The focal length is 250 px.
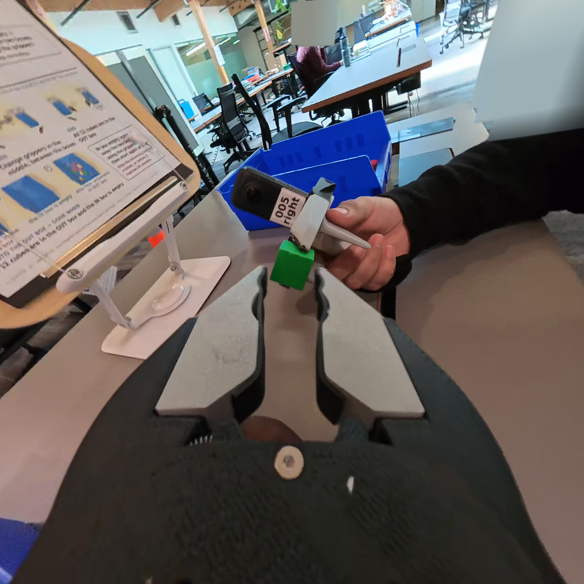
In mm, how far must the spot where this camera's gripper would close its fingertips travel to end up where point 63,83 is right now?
396

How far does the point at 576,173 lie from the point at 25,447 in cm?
72.0

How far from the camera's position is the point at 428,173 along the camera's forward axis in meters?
0.29

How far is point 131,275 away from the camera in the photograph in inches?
22.69

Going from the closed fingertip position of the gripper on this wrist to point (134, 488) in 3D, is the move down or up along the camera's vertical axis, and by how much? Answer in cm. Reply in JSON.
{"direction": "down", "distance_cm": 5.1}

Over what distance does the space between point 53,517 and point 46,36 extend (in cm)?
50.7

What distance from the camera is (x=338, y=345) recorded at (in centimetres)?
8.2

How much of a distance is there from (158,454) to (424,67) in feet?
6.30

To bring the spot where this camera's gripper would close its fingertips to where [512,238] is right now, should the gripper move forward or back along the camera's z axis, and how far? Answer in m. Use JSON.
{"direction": "forward", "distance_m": 0.134}

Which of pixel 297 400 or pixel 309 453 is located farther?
pixel 297 400

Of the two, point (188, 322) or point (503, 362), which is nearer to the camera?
point (188, 322)

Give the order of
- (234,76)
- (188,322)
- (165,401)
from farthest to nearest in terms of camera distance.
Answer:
(234,76), (188,322), (165,401)

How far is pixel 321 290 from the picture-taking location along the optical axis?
111 mm

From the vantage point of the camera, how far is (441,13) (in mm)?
4460

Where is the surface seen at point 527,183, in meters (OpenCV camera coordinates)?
(0.261, -0.120, 0.271)

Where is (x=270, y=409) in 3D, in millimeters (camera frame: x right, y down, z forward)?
(-21, 116, 240)

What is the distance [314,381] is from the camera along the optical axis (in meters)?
0.24

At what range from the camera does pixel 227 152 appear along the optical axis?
3949 millimetres

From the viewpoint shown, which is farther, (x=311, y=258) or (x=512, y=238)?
(x=512, y=238)

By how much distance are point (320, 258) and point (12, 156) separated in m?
0.33

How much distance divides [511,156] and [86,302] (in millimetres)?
2824

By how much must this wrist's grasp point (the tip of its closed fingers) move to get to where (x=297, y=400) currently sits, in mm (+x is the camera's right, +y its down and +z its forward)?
(5, 120, 86)

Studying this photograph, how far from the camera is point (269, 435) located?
22.4cm

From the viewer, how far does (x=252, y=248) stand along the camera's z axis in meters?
0.47

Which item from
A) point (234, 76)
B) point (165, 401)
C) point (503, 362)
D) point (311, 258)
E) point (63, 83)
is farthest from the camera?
point (234, 76)

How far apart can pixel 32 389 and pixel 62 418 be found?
129 mm

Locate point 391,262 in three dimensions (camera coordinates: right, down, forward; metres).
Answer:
(0.095, -0.028, 0.234)
